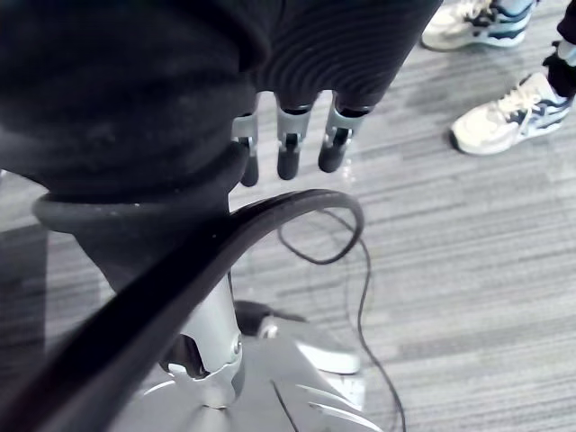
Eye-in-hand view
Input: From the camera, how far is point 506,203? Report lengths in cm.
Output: 56.4
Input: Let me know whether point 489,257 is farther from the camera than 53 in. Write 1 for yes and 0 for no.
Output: 0
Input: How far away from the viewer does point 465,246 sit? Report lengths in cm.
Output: 55.8
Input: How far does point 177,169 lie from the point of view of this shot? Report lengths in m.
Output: 0.060
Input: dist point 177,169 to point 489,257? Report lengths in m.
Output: 0.663
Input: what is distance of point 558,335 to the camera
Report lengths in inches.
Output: 19.8
